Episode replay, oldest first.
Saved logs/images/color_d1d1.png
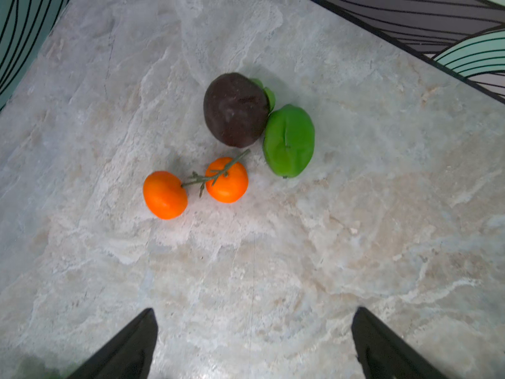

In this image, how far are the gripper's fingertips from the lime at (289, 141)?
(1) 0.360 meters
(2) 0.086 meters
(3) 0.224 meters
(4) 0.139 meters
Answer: 4
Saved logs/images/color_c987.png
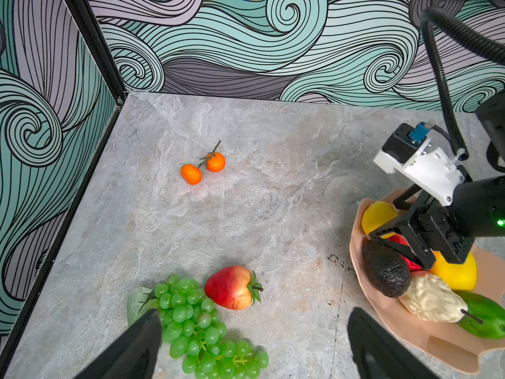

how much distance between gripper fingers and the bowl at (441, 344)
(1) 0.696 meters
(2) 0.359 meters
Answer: 2
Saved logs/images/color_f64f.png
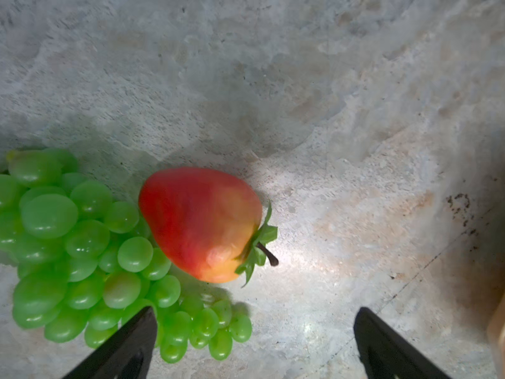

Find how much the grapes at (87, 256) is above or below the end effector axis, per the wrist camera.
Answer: up 0.016 meters
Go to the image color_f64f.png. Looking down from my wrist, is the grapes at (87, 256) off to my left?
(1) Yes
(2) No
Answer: 1
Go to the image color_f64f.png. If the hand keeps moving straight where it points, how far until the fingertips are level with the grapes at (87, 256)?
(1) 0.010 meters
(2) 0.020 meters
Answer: 2
